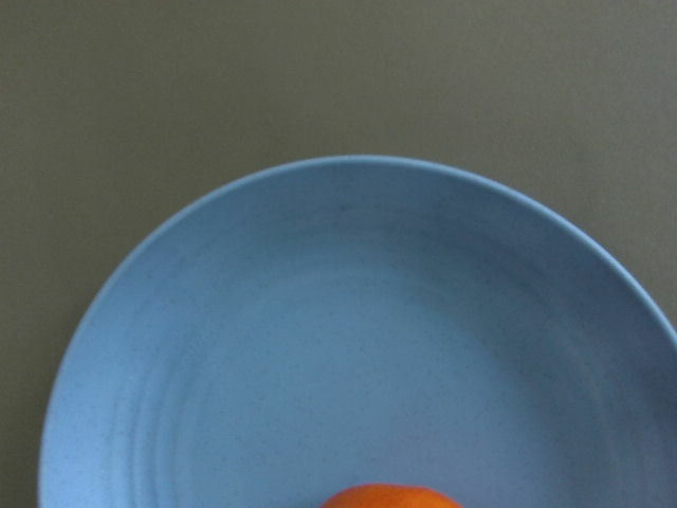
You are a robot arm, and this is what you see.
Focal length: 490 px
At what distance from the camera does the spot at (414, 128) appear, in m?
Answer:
Looks like 0.20 m.
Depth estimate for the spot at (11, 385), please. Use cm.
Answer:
The depth is 23 cm.
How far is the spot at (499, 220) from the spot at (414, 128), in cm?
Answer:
Close to 5 cm.
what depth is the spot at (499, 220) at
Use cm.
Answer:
Around 18 cm.
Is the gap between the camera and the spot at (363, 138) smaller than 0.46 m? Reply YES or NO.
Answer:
YES
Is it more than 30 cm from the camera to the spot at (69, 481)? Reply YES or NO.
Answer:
NO
